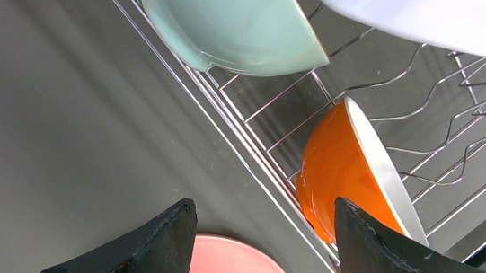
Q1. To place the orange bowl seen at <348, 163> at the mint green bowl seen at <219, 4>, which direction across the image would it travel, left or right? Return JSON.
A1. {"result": "left"}

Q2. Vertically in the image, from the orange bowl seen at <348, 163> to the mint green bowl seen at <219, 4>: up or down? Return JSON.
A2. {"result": "up"}

